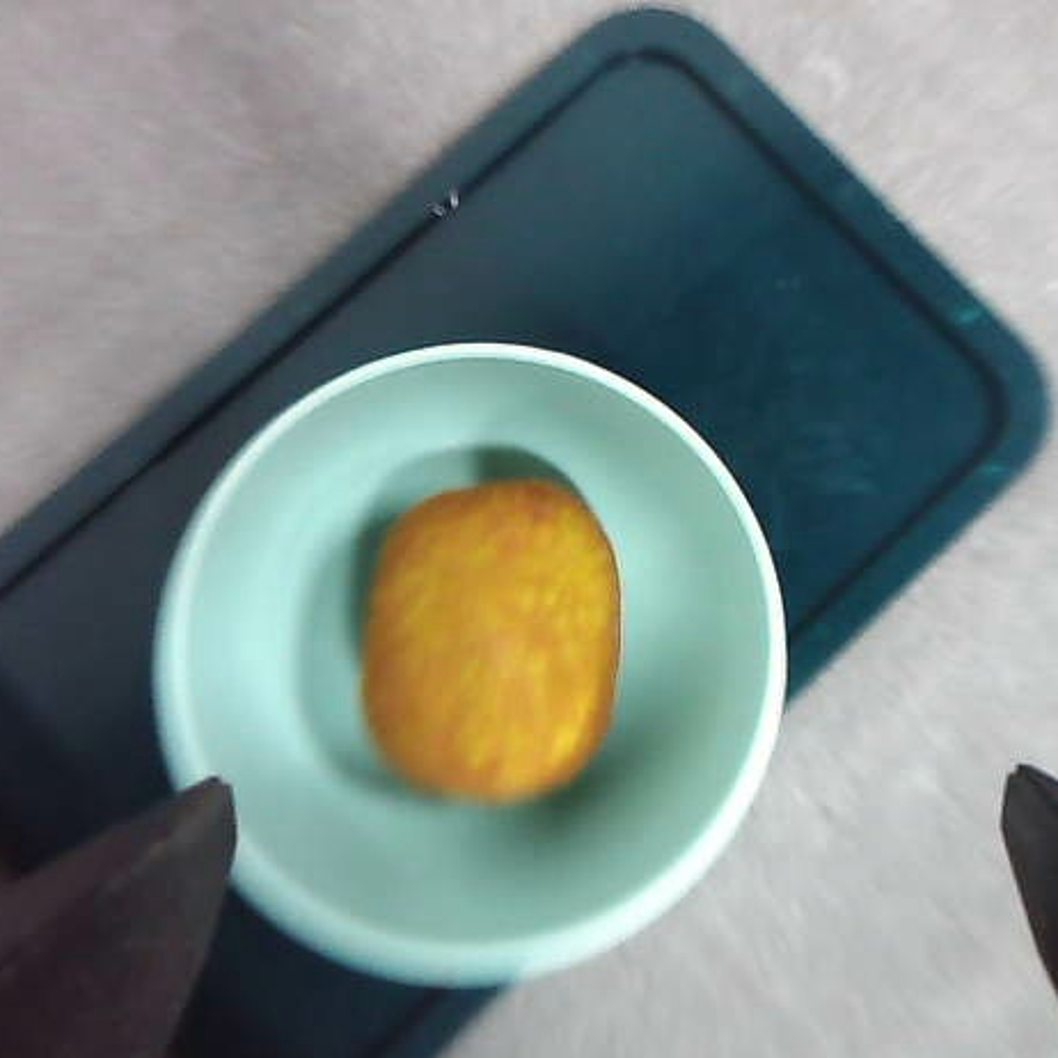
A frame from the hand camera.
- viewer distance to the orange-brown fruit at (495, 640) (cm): 21.6
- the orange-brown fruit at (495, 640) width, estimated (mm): 55
